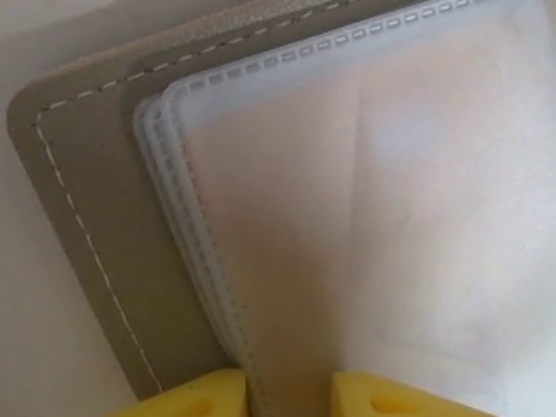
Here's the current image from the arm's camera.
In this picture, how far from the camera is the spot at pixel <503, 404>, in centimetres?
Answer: About 10.2 cm.
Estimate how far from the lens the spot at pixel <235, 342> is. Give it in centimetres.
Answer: About 8.8 cm.
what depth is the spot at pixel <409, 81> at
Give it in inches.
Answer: About 3.2 in.
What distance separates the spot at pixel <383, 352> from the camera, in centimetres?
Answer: About 9.4 cm.
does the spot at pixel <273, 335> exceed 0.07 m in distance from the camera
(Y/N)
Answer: Y.
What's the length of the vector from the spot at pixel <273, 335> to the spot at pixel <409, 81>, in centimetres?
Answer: About 3.6 cm.
